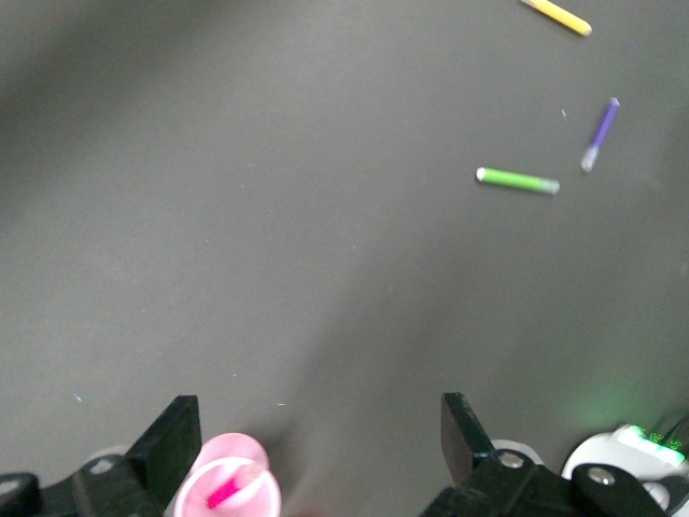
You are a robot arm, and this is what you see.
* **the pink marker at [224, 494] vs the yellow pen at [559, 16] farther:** The yellow pen
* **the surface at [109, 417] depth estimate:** 44.5 cm
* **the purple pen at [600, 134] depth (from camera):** 65.3 cm
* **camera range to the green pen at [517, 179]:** 59.6 cm
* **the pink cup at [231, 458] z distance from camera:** 38.6 cm
